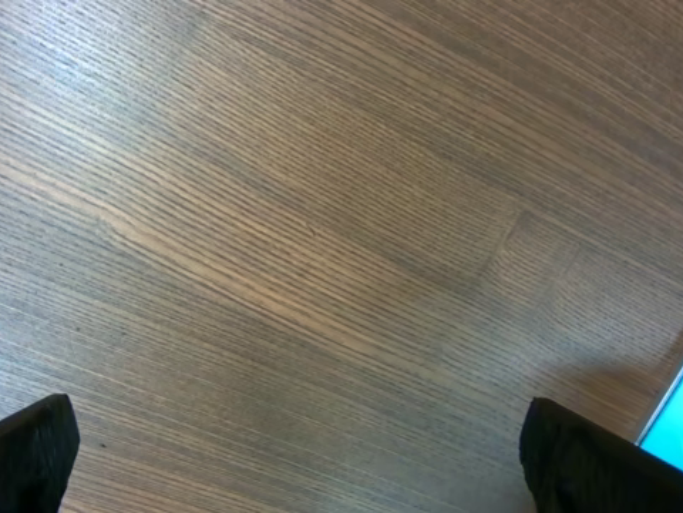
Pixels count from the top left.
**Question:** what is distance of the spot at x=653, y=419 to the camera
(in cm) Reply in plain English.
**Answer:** The range from the camera to the spot at x=653, y=419 is 25.8 cm.

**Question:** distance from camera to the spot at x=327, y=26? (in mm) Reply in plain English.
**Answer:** The spot at x=327, y=26 sits 194 mm from the camera.

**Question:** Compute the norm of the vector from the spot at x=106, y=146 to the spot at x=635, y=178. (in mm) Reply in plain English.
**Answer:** In the real scene, the spot at x=106, y=146 and the spot at x=635, y=178 are separated by 245 mm, point to point.

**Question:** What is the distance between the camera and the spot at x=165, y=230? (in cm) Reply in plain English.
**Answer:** The distance from the camera to the spot at x=165, y=230 is 19.4 cm.

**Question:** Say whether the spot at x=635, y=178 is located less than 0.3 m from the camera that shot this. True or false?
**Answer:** true

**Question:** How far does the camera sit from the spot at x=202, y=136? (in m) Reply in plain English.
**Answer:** The spot at x=202, y=136 lies at roughly 0.191 m from the camera.

